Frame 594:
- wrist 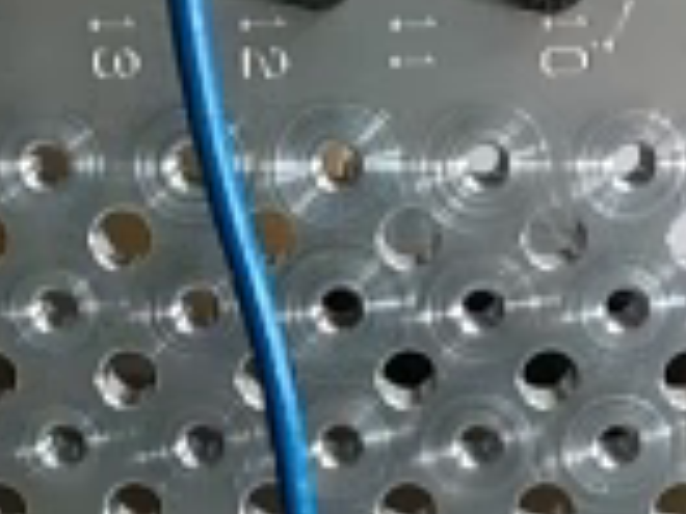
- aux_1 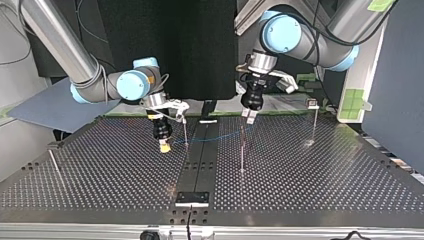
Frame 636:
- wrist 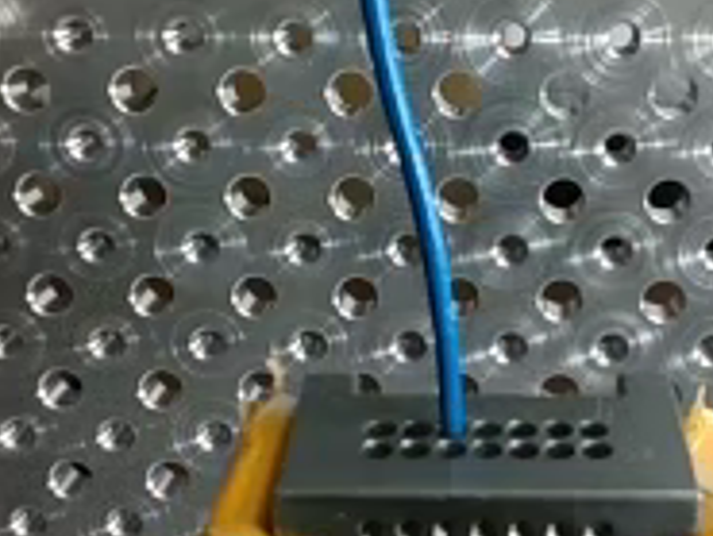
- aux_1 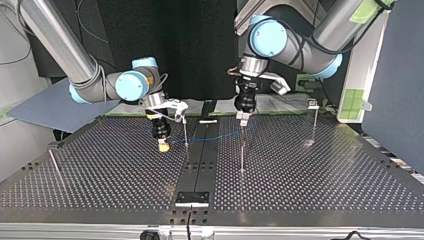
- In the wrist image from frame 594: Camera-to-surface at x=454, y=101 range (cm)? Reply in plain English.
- The surface at x=454, y=101 lies at roughly 21.5 centimeters from the camera.
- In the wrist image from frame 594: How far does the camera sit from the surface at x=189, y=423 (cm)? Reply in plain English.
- The surface at x=189, y=423 has a depth from the camera of 22.3 centimeters.
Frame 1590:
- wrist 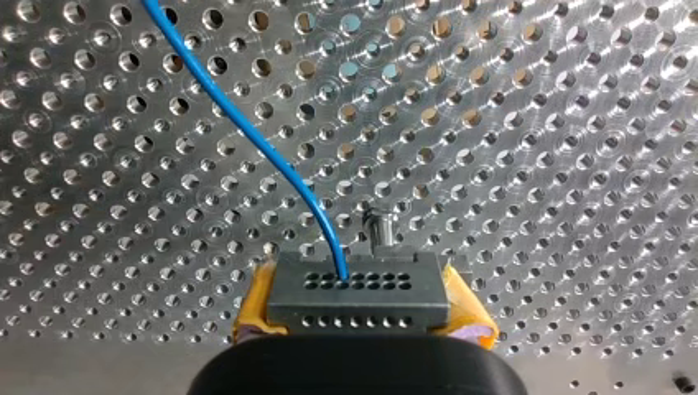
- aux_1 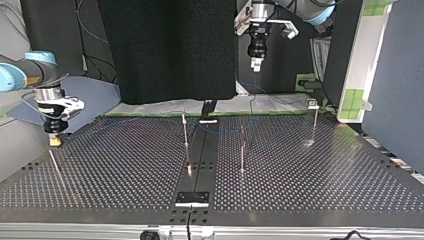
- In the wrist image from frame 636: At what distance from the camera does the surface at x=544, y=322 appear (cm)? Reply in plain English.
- The camera is separated from the surface at x=544, y=322 by 22.5 centimeters.
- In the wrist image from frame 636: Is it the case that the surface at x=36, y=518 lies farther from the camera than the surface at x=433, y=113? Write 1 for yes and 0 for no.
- 1
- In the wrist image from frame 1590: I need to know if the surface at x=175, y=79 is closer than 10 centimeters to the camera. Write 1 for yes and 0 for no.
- 0
